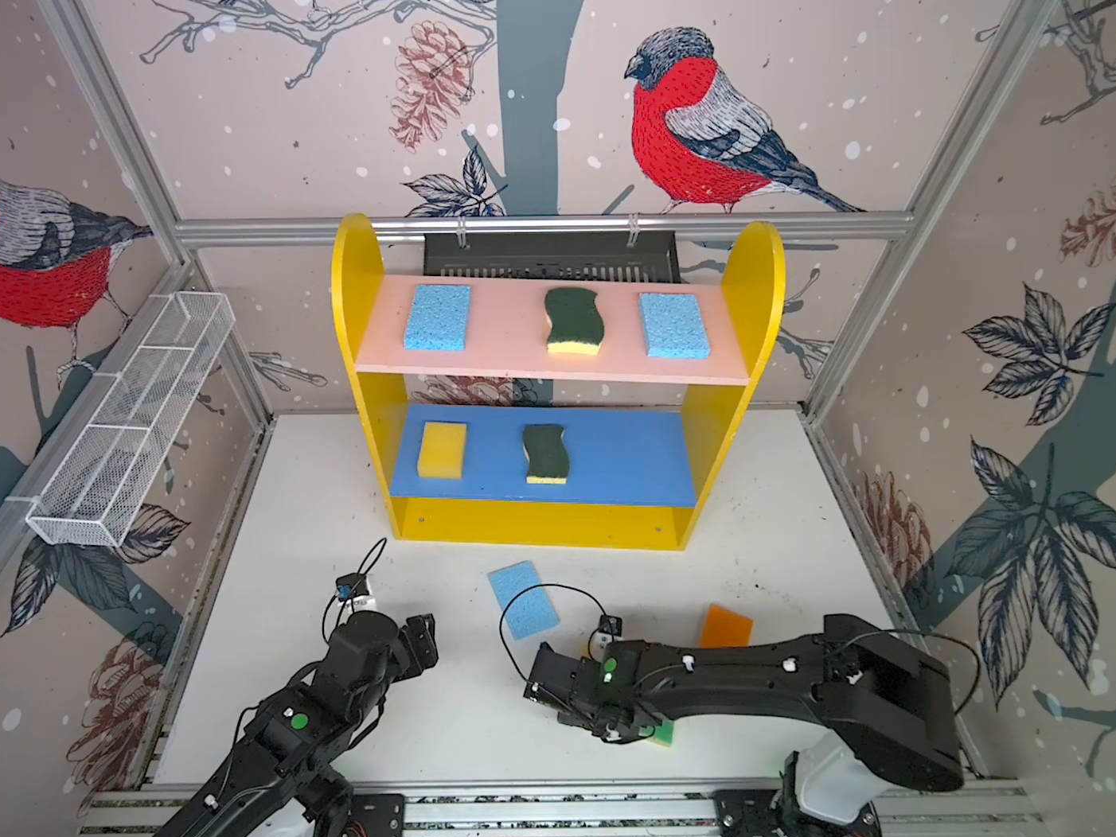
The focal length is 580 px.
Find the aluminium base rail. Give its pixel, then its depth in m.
(925, 825), 0.757 m
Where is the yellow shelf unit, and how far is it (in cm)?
(503, 409), 126.0 cm
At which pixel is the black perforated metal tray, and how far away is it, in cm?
(484, 254), 95.8 cm
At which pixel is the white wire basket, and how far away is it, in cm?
(101, 484), 72.0 cm
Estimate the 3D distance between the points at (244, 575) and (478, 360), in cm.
59.1
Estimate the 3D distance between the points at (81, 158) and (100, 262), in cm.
13.3
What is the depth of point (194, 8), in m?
0.739
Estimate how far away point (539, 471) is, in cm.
92.7
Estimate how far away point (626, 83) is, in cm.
82.2
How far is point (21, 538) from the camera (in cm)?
62.2
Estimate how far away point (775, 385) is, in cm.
121.1
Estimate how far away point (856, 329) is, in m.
1.098
